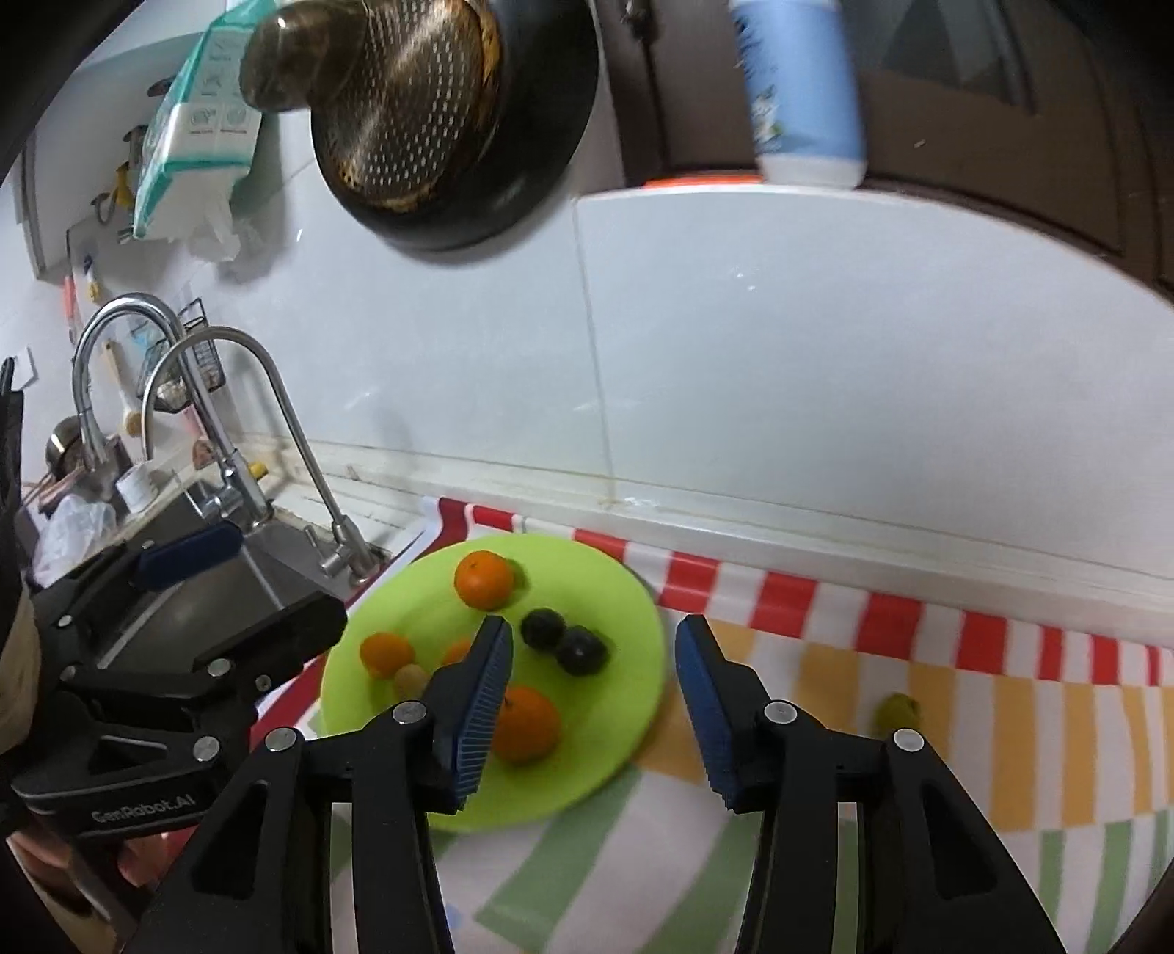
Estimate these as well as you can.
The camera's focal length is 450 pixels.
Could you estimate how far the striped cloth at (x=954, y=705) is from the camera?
18.3 centimeters.
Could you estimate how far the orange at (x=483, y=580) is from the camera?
28.7 centimeters.
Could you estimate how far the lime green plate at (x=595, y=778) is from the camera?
18.3 centimeters.
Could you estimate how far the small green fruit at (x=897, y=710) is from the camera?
17.5 centimeters.
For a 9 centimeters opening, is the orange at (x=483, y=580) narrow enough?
yes
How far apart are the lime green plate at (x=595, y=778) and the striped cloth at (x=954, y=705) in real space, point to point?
21.2 centimeters
